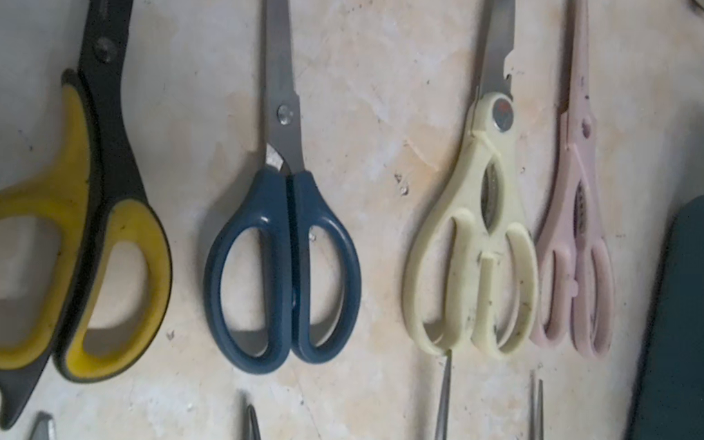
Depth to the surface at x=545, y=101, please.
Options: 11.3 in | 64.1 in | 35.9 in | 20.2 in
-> 11.3 in
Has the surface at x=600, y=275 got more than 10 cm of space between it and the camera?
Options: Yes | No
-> Yes
